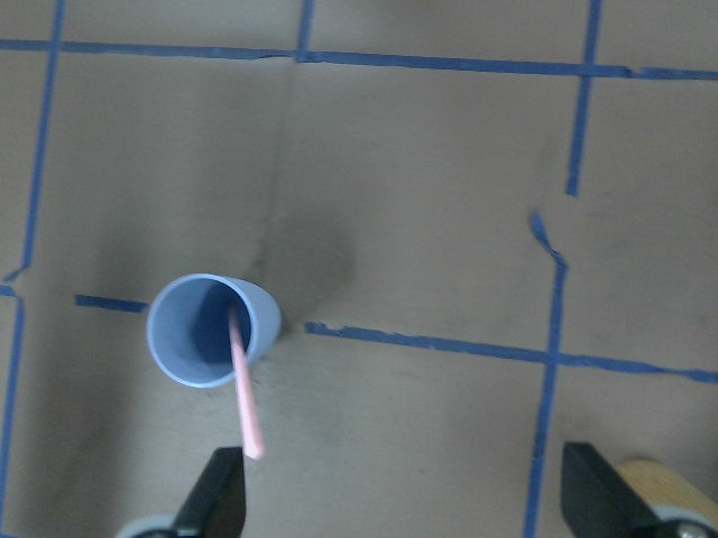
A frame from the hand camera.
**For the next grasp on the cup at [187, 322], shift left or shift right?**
left

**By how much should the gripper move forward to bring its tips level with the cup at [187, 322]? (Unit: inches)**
9.7

